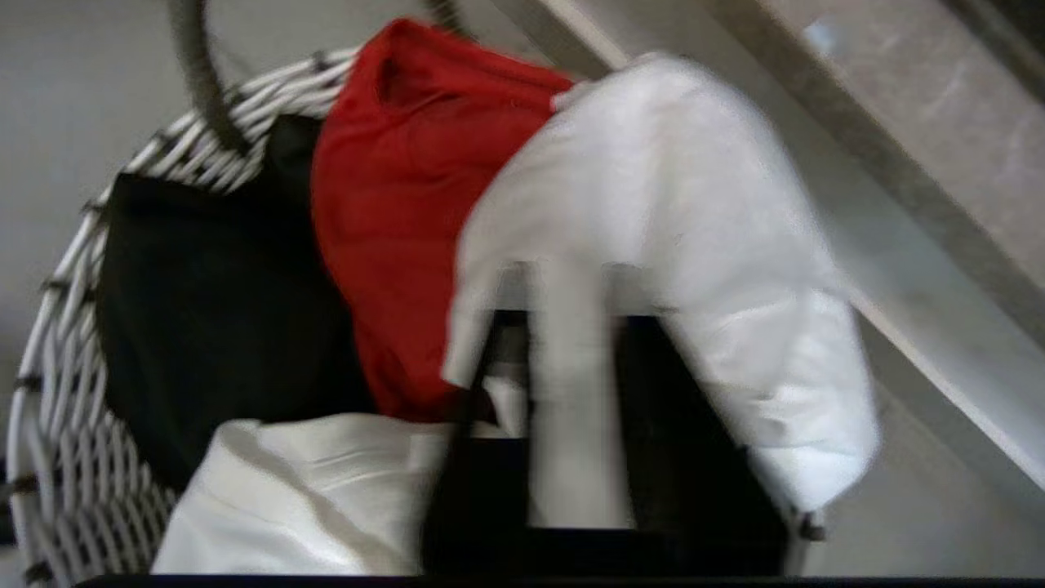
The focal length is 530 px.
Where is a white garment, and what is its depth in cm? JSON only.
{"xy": [251, 532], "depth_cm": 20.0}
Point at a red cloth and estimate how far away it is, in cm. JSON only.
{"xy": [444, 104], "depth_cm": 24.5}
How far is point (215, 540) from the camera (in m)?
0.205
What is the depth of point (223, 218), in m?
0.241
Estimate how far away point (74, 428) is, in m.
0.247
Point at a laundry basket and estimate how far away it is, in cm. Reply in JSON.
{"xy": [92, 505], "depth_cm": 24.9}
